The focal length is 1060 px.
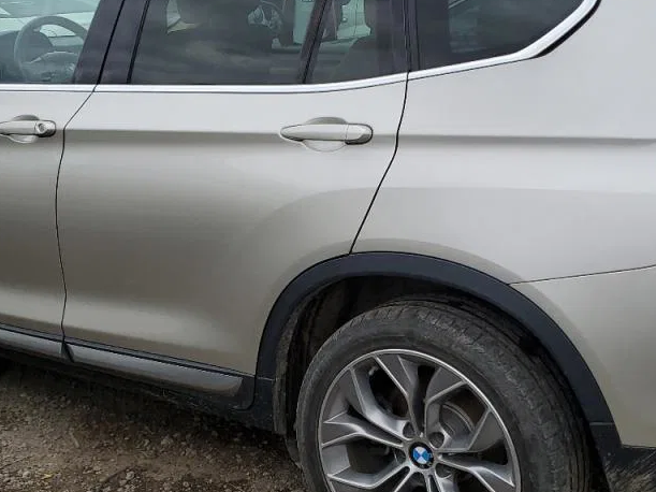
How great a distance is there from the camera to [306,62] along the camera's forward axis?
9.09ft

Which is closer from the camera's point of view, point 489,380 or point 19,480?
point 489,380

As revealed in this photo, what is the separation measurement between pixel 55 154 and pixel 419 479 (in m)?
1.43

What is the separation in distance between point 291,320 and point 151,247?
1.57 ft

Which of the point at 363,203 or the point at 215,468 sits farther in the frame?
the point at 215,468

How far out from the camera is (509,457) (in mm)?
2516

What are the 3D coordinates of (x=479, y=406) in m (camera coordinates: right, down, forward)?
(0.37, 0.39, 2.60)

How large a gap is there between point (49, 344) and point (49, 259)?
0.30 metres

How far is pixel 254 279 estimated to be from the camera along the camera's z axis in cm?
281

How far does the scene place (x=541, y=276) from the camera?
2.34 meters

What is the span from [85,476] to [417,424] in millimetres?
1359

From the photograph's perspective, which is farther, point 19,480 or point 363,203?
point 19,480

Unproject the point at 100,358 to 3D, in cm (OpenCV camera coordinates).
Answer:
(-70, 34, 326)

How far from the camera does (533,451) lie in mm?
2462

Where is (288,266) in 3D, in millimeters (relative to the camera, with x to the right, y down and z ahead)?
(-102, 54, 2732)

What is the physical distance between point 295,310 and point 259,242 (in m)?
0.21

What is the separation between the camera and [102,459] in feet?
11.9

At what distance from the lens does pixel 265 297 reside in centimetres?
281

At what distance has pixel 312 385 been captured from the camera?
278 cm

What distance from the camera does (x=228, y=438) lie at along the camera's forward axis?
3.72 m

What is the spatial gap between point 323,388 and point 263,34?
0.96 metres
